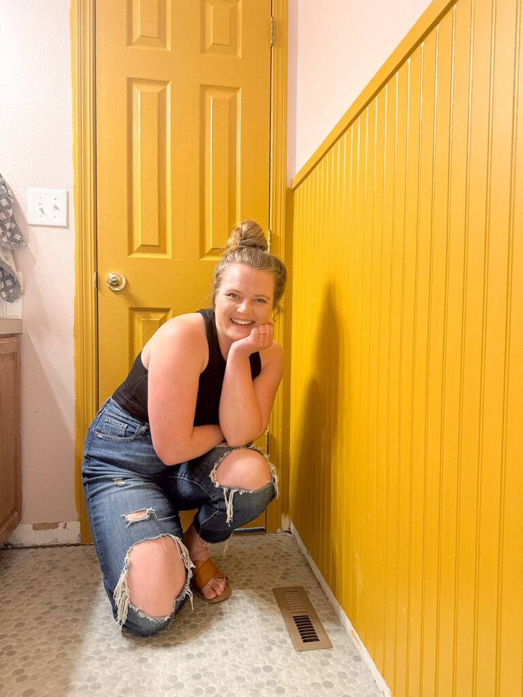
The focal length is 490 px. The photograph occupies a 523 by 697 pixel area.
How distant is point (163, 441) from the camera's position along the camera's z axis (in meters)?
1.33

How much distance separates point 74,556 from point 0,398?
62 centimetres

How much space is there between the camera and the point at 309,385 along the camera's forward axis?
5.33 feet

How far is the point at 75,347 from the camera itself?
70.5 inches

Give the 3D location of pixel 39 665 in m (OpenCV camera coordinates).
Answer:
(-0.52, 0.74, 1.15)

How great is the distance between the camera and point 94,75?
174 cm

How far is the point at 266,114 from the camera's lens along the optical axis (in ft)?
6.07

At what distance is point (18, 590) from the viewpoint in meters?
1.48

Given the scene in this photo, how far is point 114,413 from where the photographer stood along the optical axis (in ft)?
4.89

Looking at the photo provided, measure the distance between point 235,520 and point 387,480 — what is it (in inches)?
23.2

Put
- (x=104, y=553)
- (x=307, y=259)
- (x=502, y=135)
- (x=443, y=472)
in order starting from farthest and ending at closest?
(x=307, y=259), (x=104, y=553), (x=443, y=472), (x=502, y=135)

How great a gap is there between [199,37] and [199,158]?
1.42 feet

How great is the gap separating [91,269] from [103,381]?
1.35 feet

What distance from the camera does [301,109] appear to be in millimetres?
1814

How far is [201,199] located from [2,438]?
1.09 meters

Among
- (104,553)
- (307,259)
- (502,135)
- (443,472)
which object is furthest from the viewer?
(307,259)

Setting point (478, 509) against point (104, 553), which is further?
point (104, 553)

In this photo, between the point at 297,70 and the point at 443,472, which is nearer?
the point at 443,472

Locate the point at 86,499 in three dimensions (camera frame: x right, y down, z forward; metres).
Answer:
(-0.53, 0.46, 1.47)

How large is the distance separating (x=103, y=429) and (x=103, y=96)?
3.89ft

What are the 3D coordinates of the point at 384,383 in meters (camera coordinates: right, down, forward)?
(0.26, 0.07, 1.04)

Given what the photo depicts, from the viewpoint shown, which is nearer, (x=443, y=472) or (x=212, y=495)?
(x=443, y=472)

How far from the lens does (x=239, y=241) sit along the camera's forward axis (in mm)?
1455
